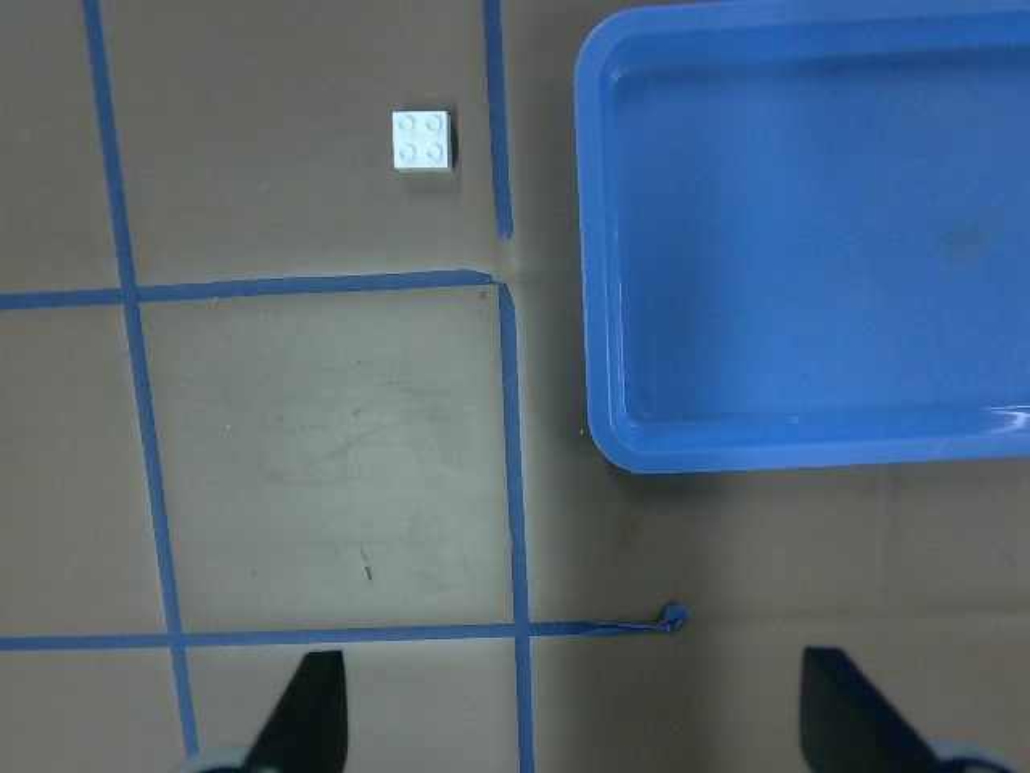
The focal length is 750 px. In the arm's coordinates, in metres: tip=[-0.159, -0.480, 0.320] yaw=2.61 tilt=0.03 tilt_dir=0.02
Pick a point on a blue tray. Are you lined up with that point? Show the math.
Blue tray: at (807, 169)
Where the gripper would land: (553, 414)
Gap right in the image ≈ 0.156 m
Gap up in the image ≈ 0.149 m
Image right, in the arm's axes = (cos(yaw), sin(yaw)) = (cos(2.61), sin(2.61)) = (-0.862, 0.507)
Image up, in the arm's axes = (-sin(yaw), cos(yaw)) = (-0.507, -0.862)
Move = gap right × image right + gap up × image up = 0.156 × (-0.862, 0.507) + 0.149 × (-0.507, -0.862) = (-0.210, -0.049) m
Target = tip + move = (-0.159, -0.480) + (-0.210, -0.049) = (-0.369, -0.529) m
Distance to move = √((-0.210)² + (-0.049)²) = 0.216 m
Lined up (within 0.02 m)? 0.216 ≥ 0.02, so no
